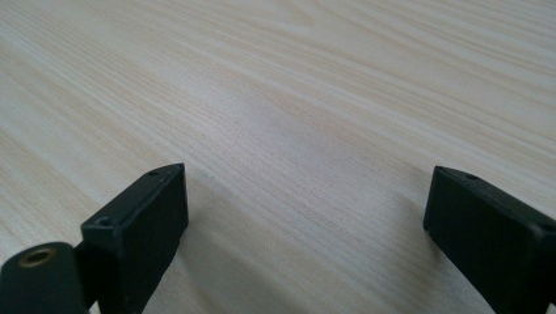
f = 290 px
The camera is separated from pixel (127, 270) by 2.1 inches.
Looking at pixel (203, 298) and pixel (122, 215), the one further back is pixel (203, 298).
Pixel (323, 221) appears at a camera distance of 4.0 inches.
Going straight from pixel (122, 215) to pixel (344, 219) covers 2.9 inches.
